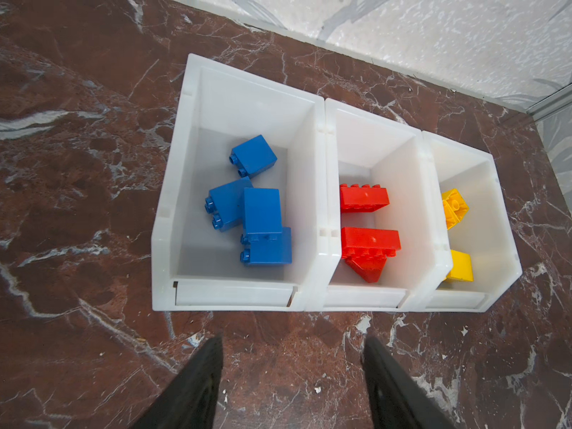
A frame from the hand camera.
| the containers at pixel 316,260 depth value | 185 millimetres. |
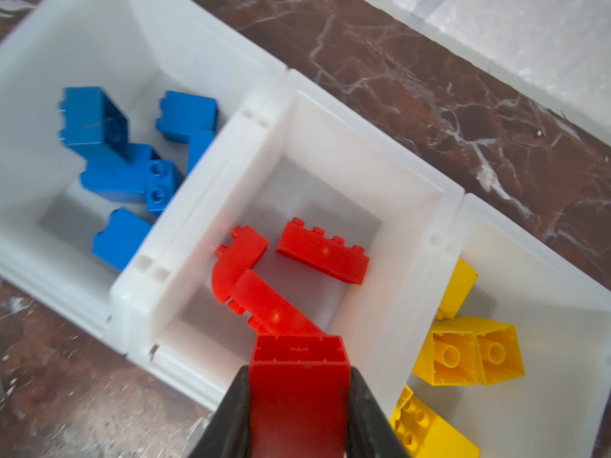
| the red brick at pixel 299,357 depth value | 86 millimetres. |
